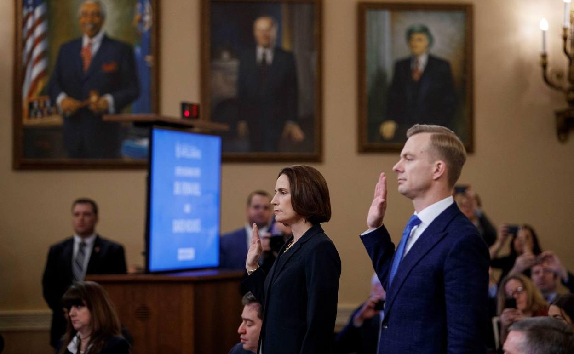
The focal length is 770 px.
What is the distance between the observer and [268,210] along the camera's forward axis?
6.83 m

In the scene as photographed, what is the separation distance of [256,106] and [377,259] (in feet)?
15.9

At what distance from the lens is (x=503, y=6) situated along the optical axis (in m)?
7.91

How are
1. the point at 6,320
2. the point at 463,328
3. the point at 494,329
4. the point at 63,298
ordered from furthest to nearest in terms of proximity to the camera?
the point at 6,320 → the point at 494,329 → the point at 63,298 → the point at 463,328

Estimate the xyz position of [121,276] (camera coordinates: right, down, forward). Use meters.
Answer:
(-1.09, 0.66, 5.11)

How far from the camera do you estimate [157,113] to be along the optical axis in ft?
24.6

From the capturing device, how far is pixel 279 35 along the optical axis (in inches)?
301

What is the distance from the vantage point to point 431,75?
782 centimetres

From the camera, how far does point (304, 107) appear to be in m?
7.65

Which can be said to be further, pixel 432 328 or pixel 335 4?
pixel 335 4

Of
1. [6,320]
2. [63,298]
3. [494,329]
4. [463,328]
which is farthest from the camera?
[6,320]

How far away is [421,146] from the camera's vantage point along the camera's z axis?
2684mm

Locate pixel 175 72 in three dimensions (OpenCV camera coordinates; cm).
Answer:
(-109, -102, 755)

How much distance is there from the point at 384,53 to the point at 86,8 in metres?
2.96

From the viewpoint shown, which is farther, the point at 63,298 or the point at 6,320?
the point at 6,320

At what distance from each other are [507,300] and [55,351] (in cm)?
298

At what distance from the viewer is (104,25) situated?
24.6 feet

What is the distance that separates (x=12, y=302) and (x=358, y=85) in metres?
3.93

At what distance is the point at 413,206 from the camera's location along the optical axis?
777 cm

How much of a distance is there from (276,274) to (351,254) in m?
4.56

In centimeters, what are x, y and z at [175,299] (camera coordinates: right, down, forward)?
(-73, 80, 504)

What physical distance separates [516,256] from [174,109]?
3.54m

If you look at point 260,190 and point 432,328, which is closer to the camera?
point 432,328
